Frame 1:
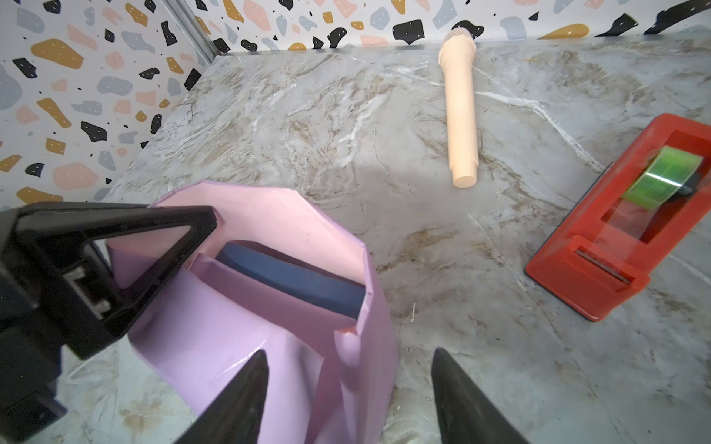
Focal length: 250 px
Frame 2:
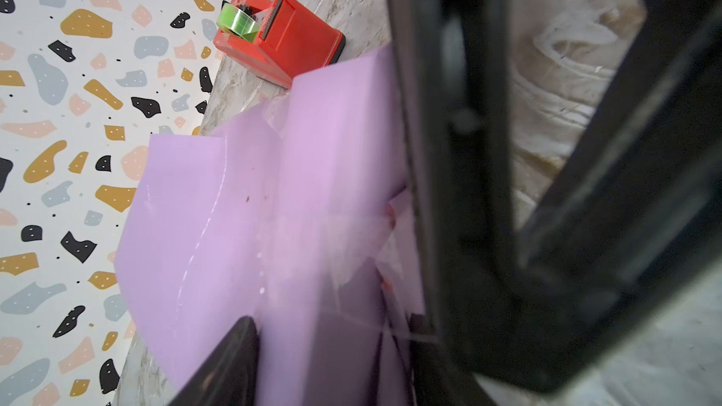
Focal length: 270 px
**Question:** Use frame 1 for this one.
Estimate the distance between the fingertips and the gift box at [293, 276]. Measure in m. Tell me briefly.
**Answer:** Roughly 0.069 metres.

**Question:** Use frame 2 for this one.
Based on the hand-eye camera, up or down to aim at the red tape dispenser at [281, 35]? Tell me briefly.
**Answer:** Up from the camera's view.

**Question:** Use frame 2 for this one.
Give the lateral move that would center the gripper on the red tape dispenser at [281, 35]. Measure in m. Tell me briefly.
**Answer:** About 0.040 metres left.

